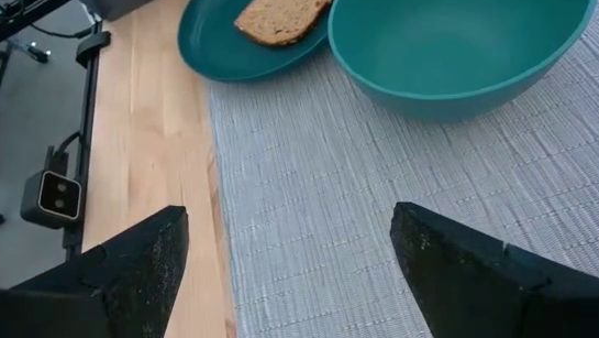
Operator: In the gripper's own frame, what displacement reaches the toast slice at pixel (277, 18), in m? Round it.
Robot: right by 0.01 m; up by 0.06 m; forward by 0.29 m
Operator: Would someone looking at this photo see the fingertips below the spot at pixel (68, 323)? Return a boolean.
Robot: false
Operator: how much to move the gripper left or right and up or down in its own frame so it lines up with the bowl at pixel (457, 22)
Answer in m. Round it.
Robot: right by 0.15 m; up by 0.05 m
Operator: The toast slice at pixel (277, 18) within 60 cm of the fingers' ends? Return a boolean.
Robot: true
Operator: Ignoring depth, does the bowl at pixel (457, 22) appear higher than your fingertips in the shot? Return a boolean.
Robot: true
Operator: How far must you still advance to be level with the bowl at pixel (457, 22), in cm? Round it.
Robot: approx. 20 cm
